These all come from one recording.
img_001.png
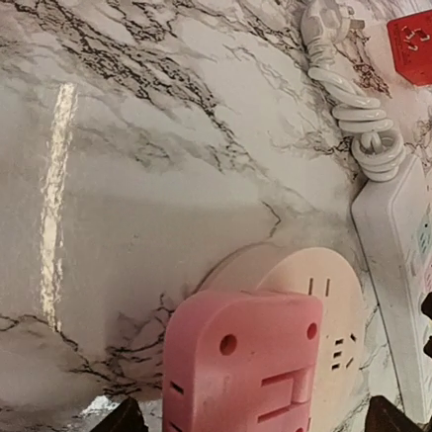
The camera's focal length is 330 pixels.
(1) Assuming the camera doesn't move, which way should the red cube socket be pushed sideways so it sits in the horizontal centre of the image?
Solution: left
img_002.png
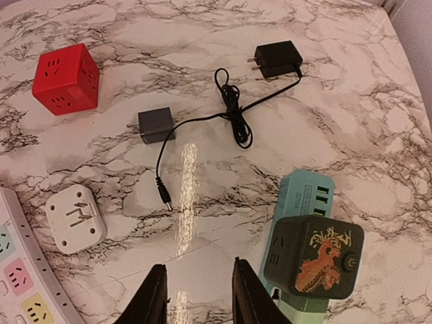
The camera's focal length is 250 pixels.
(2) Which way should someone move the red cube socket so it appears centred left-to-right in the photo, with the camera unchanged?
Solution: right
